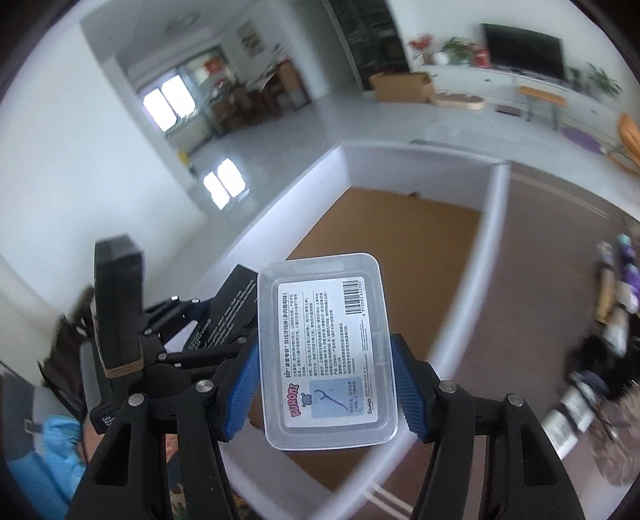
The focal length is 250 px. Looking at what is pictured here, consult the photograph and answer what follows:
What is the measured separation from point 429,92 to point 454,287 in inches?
112.97

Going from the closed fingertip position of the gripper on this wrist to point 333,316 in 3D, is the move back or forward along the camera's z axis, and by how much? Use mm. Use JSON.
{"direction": "back", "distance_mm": 23}

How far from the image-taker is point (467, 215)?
32.8cm

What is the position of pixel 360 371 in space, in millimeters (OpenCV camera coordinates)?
(15, 40, 97)

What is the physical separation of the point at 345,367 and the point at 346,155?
42.0cm

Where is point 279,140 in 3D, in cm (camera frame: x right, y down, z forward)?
(-53.4, -163.8, 265.3)

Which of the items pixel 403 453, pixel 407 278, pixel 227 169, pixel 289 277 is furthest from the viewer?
pixel 227 169

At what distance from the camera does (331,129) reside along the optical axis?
228.9cm

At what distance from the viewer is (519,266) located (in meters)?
0.247

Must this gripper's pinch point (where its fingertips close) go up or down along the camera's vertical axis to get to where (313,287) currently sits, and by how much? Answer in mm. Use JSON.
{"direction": "up", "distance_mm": 31}

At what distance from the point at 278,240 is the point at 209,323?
24.7 centimetres

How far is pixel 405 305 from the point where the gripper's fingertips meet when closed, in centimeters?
18.6

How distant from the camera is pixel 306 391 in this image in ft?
0.320

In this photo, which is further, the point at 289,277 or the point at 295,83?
the point at 295,83

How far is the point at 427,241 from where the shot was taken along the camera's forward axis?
0.331 m

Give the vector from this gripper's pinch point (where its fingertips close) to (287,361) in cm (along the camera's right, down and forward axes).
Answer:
(-1.7, 0.1, -2.7)

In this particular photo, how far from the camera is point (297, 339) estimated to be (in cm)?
10.5

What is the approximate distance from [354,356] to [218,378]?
5.6 cm

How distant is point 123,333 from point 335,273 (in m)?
0.123

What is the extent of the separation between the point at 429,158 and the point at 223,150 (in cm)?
385.2

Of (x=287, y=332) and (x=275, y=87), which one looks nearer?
(x=287, y=332)

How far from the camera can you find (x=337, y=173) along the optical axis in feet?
1.505

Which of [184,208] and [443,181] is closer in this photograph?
[443,181]

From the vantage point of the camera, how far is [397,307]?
0.291m

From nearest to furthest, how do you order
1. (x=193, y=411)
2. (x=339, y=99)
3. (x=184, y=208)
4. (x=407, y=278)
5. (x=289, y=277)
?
(x=193, y=411)
(x=289, y=277)
(x=407, y=278)
(x=184, y=208)
(x=339, y=99)

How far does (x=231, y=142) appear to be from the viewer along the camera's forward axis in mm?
3411

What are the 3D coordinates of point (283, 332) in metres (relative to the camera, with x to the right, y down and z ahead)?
(-0.018, 0.026, 0.107)
